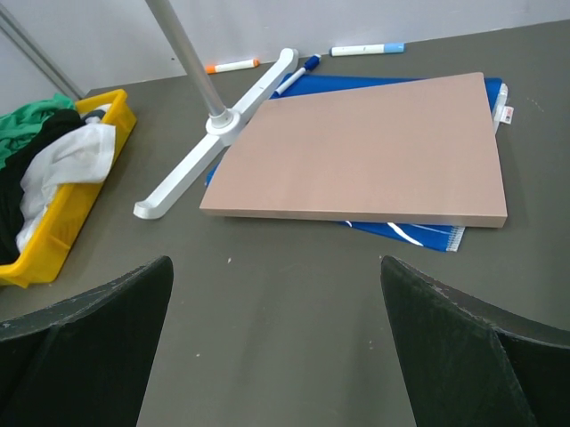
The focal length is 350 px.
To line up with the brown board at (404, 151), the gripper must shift right.
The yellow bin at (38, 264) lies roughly 44.4 centimeters from the fingertips.
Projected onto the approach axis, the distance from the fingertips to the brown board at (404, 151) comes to 21.4 centimeters.
